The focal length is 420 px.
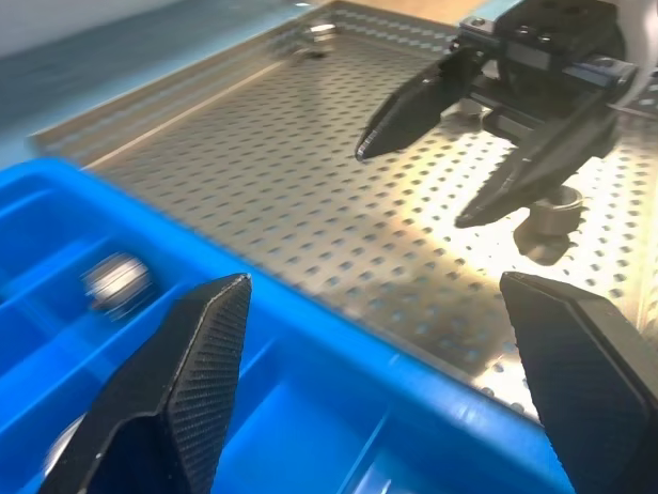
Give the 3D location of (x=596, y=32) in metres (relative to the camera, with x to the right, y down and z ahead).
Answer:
(0.107, -0.086, 0.165)

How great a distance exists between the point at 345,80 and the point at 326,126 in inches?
3.72

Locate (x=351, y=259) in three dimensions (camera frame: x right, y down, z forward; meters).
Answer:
(0.015, 0.008, 0.273)

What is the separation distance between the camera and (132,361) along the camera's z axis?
0.07 metres

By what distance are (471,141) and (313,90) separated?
17.4 centimetres

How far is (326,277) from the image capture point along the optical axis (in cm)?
26.1

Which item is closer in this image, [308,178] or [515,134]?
[515,134]

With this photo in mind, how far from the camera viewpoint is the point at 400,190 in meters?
0.33

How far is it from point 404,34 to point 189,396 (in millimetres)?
526

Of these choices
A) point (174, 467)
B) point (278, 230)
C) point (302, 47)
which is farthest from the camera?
point (302, 47)

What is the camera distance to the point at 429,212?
0.31m

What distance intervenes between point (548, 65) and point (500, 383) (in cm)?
15.0

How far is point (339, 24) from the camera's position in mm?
538

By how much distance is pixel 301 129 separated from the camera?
38.6 cm

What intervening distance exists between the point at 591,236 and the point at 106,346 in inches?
11.80

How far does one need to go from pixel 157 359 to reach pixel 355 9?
1.806 feet

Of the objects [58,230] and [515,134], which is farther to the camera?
[58,230]

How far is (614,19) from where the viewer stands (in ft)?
0.55

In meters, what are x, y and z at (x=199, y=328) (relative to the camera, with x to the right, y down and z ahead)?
(-0.023, 0.014, 0.073)

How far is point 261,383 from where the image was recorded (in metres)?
0.18

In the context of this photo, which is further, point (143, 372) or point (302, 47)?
point (302, 47)

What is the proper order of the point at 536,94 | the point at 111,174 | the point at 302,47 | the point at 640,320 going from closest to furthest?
the point at 536,94, the point at 640,320, the point at 111,174, the point at 302,47

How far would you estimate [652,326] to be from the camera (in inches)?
8.94
